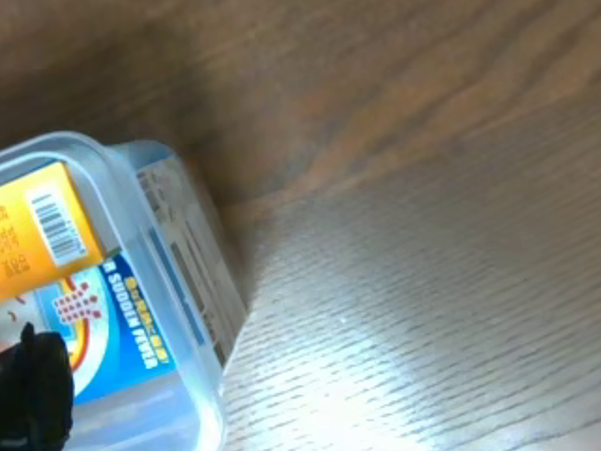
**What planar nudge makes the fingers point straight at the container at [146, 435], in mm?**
Left by 96 mm, then down by 143 mm

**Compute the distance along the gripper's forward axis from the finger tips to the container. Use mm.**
115 mm

